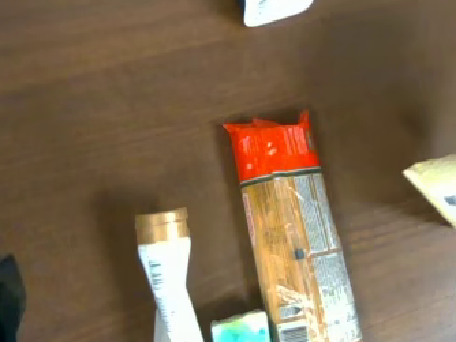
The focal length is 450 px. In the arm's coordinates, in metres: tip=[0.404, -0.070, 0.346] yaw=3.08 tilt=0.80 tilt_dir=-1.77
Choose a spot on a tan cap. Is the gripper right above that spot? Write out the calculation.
Tan cap: pixel (163, 226)
Where the gripper would land: (191, 273)
Error right in the picture ≈ -0.027 m
Error up in the picture ≈ 0.038 m
Picture right, in the arm's axes = (cos(yaw), sin(yaw)) = (cos(3.08), sin(3.08)) = (-0.998, 0.062)
Picture up, in the arm's axes = (-sin(yaw), cos(yaw)) = (-0.062, -0.998)
Move = error right × picture right + error up × picture up = -0.027 × (-0.998, 0.062) + 0.038 × (-0.062, -0.998) = (0.025, -0.040) m
Target = tip + move = (0.404, -0.070) + (0.025, -0.040) = (0.429, -0.110) m
Distance to move = √(0.025² + (-0.040)²) = 0.047 m
Lined up (within 0.02 m)? 0.047 ≥ 0.02, so no
